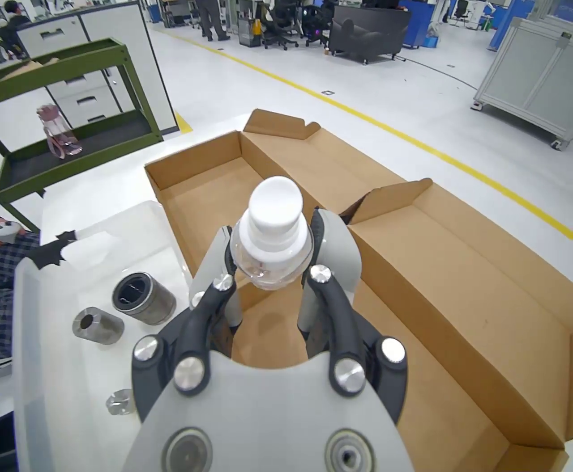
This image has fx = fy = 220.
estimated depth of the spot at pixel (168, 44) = 401.7 cm
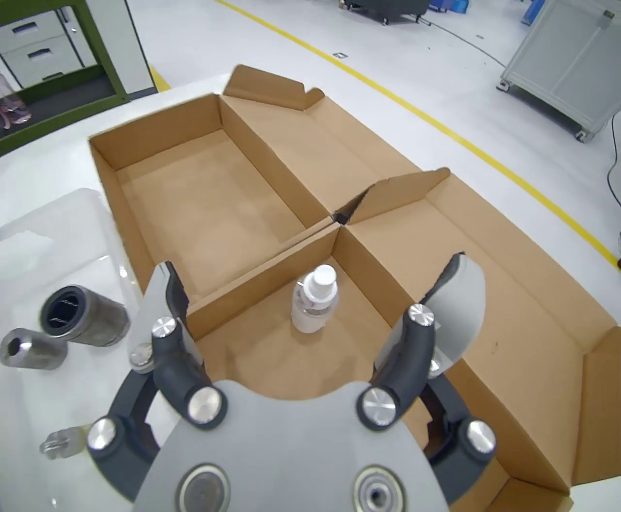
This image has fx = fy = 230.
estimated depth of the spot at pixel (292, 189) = 32.2 cm
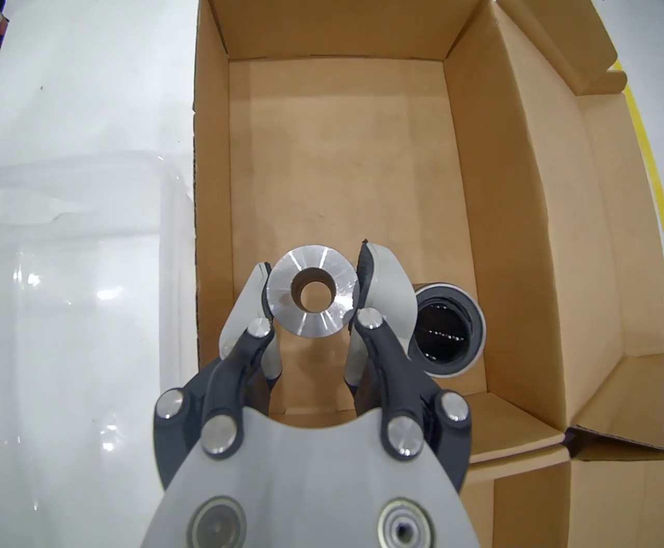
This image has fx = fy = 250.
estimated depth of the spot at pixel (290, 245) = 20.2 cm
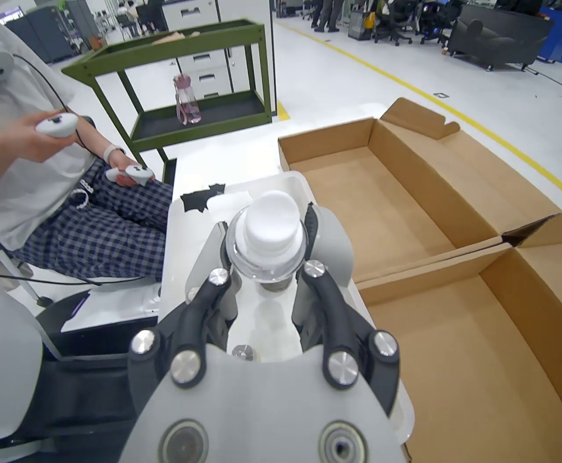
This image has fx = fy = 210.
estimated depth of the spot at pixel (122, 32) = 406.8 cm
